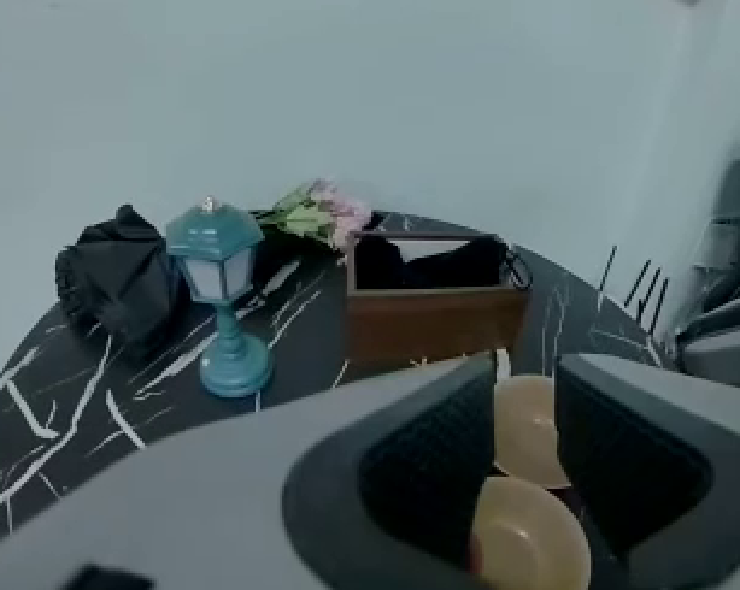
**Locate the teal lantern with one point. (Use "unknown" if it's out of view.)**
220,292

**Locate the brown wooden box and estimate the distance from the camera (centimeters). (Use "unknown" if it's out of view.)**
435,302, 38.1 cm

